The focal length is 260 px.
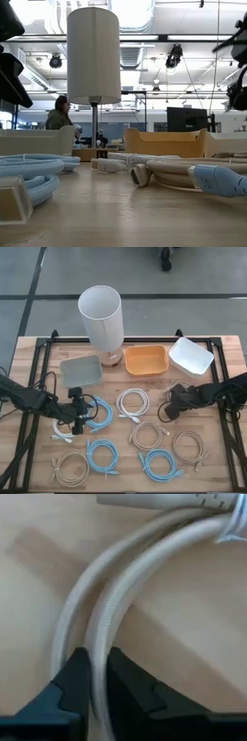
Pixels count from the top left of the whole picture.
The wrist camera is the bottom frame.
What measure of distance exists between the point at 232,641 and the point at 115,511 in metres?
0.07

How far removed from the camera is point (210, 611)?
0.362 feet

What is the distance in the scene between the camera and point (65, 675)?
0.08 metres

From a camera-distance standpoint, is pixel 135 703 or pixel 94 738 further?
pixel 94 738

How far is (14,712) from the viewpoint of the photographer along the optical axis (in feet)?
0.35

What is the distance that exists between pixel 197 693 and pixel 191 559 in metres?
0.05

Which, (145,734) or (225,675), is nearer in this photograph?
(145,734)

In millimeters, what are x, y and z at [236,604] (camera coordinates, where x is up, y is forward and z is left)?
(5, 111, -44)

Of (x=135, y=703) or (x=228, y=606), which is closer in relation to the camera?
(x=135, y=703)

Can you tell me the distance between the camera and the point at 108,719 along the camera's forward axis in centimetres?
9.1

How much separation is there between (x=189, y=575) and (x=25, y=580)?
69mm

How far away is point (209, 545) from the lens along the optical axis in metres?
0.11

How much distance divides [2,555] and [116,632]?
62mm

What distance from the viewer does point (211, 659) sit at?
0.359ft

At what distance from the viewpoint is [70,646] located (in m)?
0.10

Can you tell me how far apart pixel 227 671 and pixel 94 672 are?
2.09 inches

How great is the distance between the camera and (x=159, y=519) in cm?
10.1

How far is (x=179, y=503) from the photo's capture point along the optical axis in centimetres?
9.7

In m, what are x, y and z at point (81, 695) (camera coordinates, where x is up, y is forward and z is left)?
(-0.020, 0.066, 0.011)

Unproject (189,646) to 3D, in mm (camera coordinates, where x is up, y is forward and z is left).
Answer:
(-12, 109, -25)

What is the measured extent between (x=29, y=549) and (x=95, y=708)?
73mm
